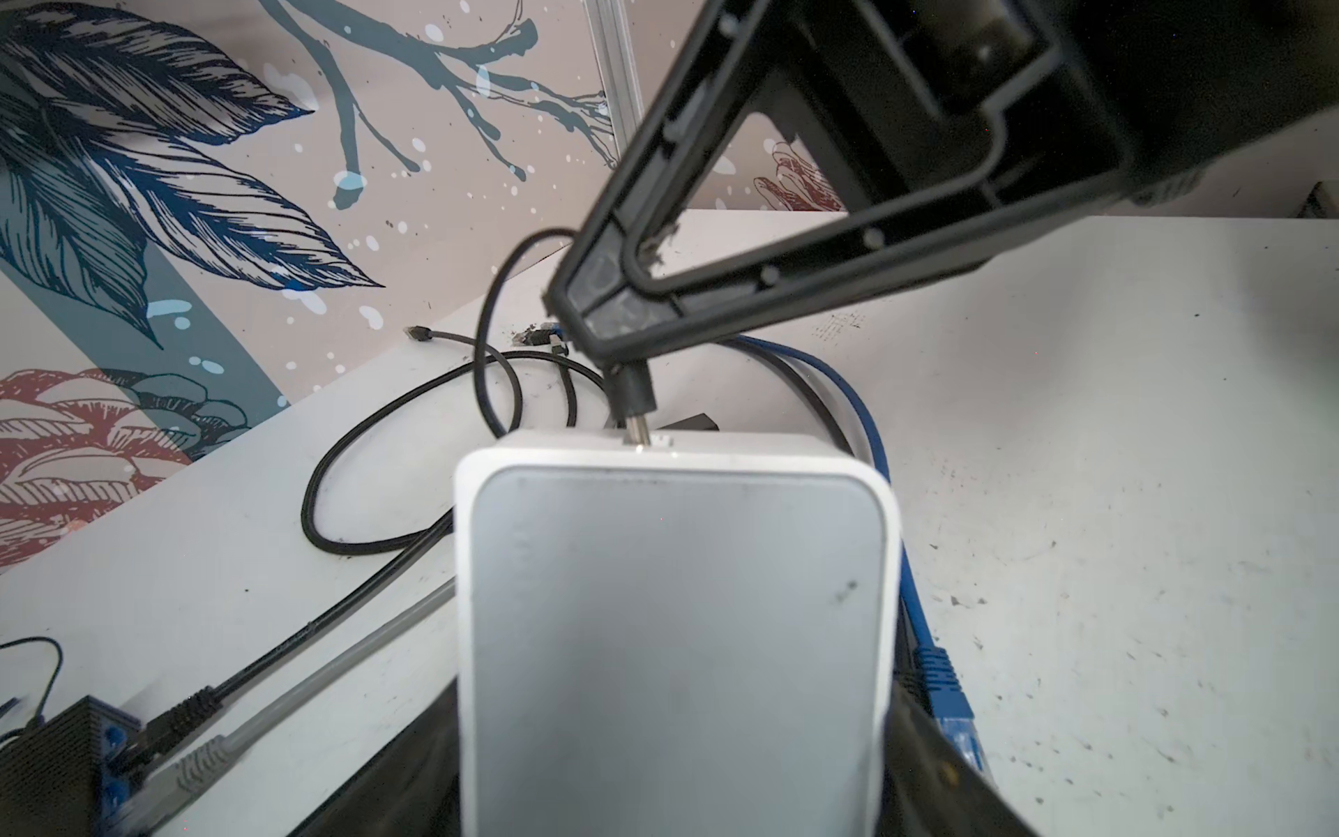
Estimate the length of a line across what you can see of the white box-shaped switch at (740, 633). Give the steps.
Actual size ≈ 6.7 cm
Edge pixels: (457, 633), (895, 633)
Apparent size = 895 - 457 = 438 px
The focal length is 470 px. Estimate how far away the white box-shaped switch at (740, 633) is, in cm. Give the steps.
Distance from the camera = focal length × actual size / apparent size = 470 × 6.7 / 438 = 7.2 cm
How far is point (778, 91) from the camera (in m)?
0.093
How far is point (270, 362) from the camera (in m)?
0.471
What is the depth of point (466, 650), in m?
0.071
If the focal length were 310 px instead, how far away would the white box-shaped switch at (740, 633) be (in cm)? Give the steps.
Distance from the camera = focal length × actual size / apparent size = 310 × 6.7 / 438 = 4.7 cm
